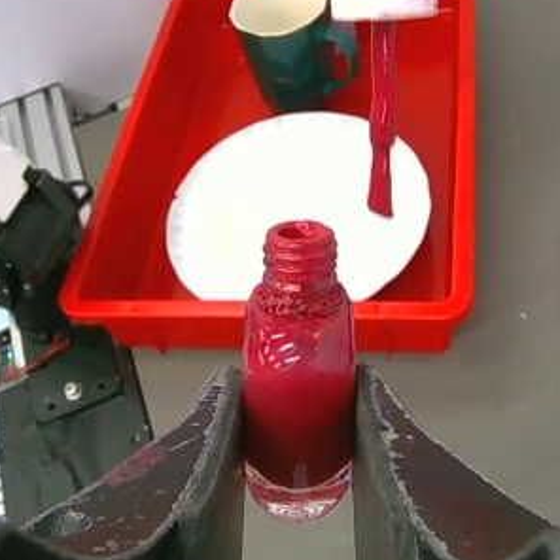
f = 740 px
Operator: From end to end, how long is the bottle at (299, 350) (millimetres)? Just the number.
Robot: 54
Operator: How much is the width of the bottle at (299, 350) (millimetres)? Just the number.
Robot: 18
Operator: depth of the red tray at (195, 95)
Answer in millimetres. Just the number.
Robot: 744
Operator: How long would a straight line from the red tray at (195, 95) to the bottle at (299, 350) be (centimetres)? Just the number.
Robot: 66.7
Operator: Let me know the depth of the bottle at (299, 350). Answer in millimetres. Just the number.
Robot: 120
